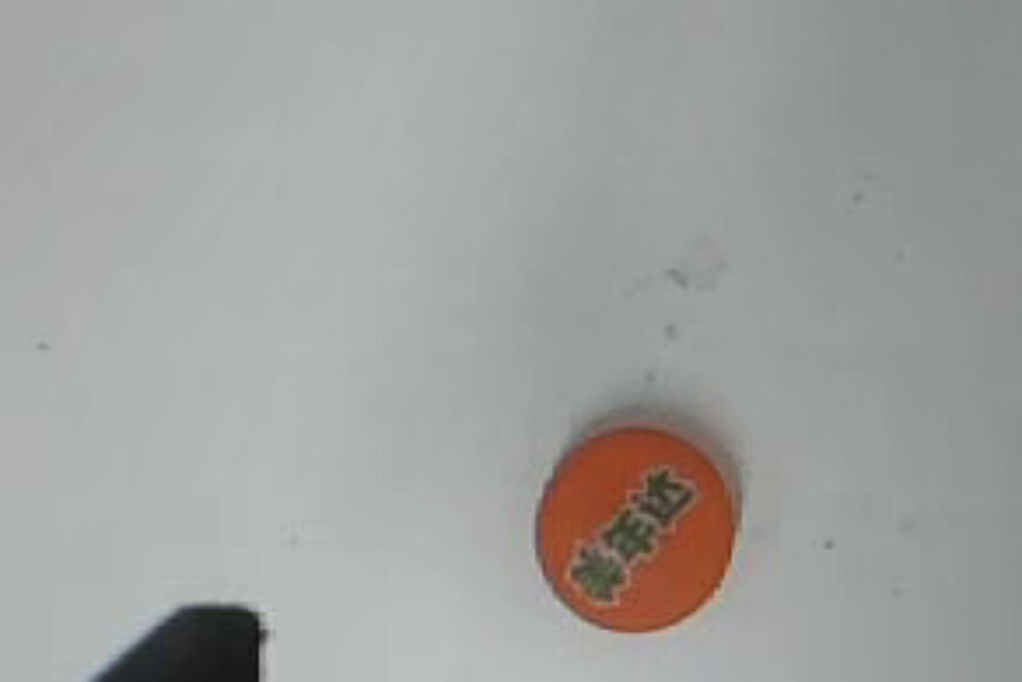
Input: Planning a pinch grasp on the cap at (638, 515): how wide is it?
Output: ~2.7 centimetres
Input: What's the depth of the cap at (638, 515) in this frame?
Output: ~23.9 centimetres
